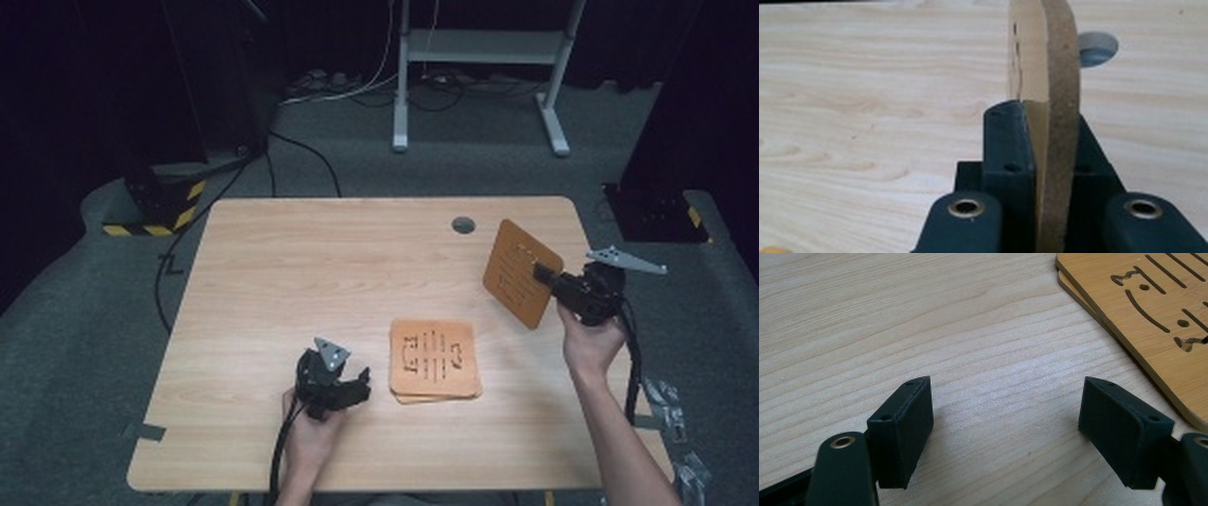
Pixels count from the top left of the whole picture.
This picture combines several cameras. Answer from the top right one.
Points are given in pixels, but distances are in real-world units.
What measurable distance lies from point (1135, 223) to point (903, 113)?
0.317 m

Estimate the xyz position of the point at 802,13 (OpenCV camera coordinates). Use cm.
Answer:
(-23.8, -15.0, 58.8)

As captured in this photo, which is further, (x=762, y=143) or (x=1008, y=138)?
(x=762, y=143)

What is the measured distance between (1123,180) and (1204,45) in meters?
0.138

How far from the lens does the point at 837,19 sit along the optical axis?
54.5cm

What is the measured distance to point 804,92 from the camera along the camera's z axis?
0.443 m

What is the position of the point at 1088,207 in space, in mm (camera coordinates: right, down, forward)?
(19, 15, 81)

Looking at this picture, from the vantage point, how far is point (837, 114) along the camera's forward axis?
0.398 metres

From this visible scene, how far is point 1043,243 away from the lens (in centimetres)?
7.3

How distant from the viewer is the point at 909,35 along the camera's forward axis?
46.3 centimetres

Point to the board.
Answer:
[1049,84]

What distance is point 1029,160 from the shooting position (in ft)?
0.285

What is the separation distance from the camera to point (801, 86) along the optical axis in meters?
0.454

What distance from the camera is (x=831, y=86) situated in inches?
17.19

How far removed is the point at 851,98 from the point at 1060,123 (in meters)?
0.372

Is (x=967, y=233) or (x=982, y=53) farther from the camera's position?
(x=982, y=53)

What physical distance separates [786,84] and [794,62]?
1.58 inches
